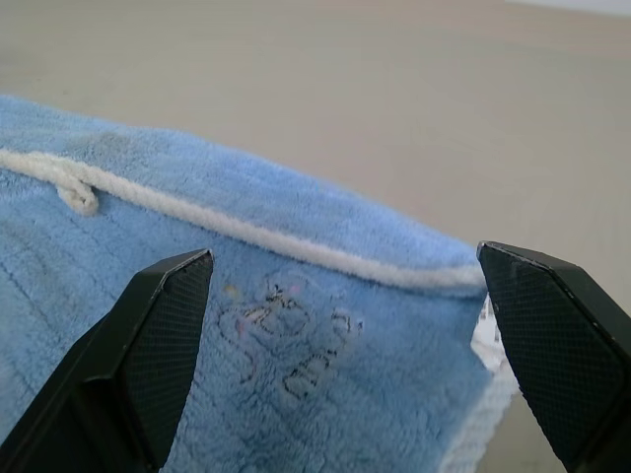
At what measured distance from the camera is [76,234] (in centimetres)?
16.9

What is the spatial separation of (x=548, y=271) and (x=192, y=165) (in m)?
0.170

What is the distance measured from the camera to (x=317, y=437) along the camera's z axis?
0.109m

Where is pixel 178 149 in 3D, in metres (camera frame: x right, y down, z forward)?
(-0.071, -0.047, 0.209)

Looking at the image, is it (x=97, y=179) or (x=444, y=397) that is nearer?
(x=444, y=397)

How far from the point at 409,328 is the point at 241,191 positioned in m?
0.101

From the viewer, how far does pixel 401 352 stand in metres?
0.129

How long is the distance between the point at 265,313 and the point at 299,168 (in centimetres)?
9.9

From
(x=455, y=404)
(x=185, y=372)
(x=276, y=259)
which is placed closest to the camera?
(x=185, y=372)

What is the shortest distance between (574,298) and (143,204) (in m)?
0.169

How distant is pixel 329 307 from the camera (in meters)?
0.143

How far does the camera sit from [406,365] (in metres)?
0.125

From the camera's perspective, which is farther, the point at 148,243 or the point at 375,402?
the point at 148,243

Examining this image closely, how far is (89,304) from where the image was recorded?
0.477 feet

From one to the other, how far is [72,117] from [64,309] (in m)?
0.164

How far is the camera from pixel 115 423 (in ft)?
0.198

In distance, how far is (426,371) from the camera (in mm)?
123

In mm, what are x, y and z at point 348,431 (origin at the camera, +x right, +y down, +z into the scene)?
(11, 56, 111)

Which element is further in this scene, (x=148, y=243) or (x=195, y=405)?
(x=148, y=243)

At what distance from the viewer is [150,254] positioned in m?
0.161

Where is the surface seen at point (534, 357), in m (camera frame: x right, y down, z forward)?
(0.045, 0.024, 0.077)

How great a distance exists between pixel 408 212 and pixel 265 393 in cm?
10.7

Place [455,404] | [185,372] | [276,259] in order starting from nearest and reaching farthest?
[185,372], [455,404], [276,259]
